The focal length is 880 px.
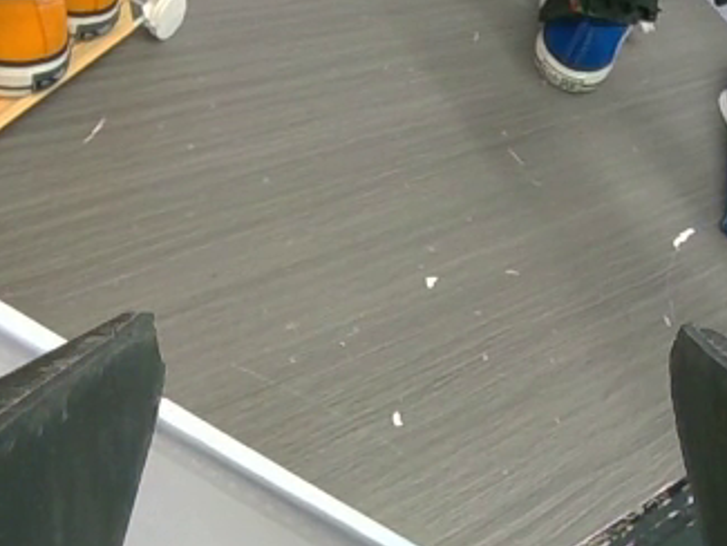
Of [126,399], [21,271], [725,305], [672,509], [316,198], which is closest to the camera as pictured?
[126,399]

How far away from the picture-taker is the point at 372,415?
0.525 metres

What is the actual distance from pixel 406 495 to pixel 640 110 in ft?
1.450

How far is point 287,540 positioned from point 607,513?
1.234 feet

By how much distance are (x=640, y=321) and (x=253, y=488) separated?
0.485m

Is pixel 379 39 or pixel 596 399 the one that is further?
pixel 379 39

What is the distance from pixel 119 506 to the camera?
13.5cm

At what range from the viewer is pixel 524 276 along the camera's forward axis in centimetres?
61.9

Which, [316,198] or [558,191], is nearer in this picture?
[316,198]

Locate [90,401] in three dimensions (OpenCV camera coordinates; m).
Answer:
(-0.037, 0.017, 0.122)

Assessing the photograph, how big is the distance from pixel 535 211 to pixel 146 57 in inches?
11.95

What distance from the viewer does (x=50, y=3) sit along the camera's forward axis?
20.59 inches

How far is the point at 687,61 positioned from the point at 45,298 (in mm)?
637

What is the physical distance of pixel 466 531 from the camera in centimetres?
50.1

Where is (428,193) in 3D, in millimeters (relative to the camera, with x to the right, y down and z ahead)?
(48, -58, 637)

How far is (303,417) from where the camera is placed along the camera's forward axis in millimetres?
511

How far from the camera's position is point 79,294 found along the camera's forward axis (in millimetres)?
514

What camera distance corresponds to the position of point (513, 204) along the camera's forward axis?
2.154 ft

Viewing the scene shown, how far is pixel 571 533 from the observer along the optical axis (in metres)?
0.518

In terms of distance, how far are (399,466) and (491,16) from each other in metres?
0.446

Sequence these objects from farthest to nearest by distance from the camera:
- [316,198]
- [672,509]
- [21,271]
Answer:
[316,198] > [672,509] > [21,271]

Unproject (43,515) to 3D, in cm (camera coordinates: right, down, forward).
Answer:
(-3.8, 2.9, 10.8)

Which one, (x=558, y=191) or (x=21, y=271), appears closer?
(x=21, y=271)
